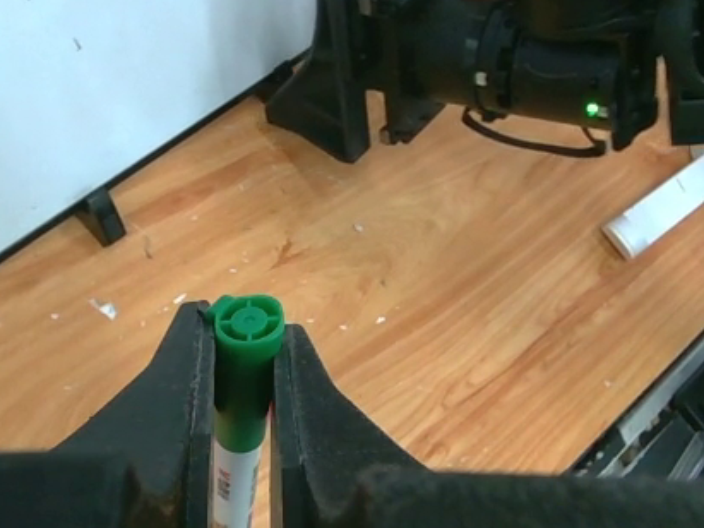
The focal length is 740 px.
Is the point at (x=548, y=234) nearer the camera than the point at (x=513, y=67) is?

No.

How far is the point at (x=612, y=258) away from the point at (x=401, y=294)?

18.3 cm.

From the camera, how far is the point at (x=612, y=258)?

56.7 cm.

What's the distance to the point at (x=401, y=294) from the camera position?

47.7 cm.

Compute the norm of the vector from the point at (x=548, y=234) to the point at (x=430, y=273).

10.9 cm.

please estimate depth for the point at (x=14, y=444)

34.5 cm.

